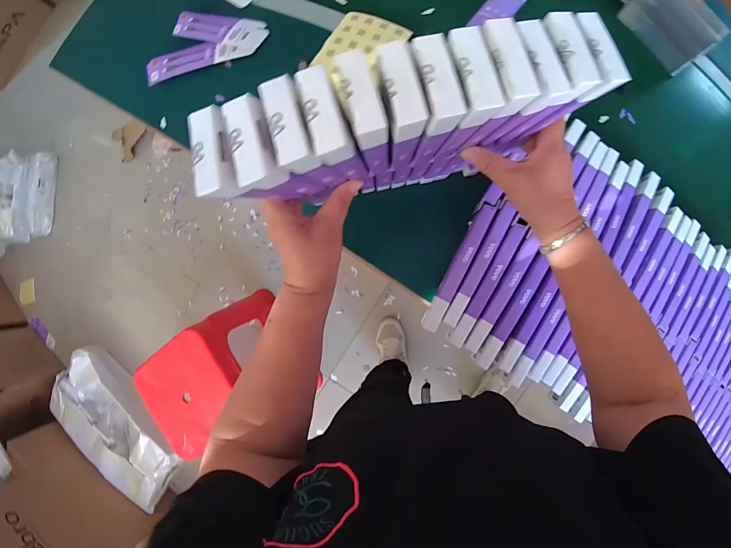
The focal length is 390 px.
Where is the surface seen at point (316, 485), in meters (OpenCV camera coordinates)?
(-0.035, 0.140, 0.231)

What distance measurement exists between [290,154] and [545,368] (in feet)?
1.426

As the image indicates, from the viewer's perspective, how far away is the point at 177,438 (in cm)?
92.1

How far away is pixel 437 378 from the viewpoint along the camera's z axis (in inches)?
48.75

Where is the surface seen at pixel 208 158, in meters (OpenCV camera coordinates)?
(-0.091, -0.067, 0.203)

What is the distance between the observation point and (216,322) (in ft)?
3.102

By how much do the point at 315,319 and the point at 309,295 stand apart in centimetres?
2.5

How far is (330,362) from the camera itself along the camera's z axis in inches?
50.97

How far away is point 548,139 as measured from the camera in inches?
12.25

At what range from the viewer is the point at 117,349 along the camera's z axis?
1447mm

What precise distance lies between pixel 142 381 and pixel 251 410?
748mm

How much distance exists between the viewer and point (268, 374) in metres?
0.358

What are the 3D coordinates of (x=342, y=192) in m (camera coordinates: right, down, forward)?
(-0.022, -0.077, 0.360)

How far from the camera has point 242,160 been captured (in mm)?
200

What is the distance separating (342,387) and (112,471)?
3.307 feet

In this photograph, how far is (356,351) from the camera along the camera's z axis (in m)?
1.290
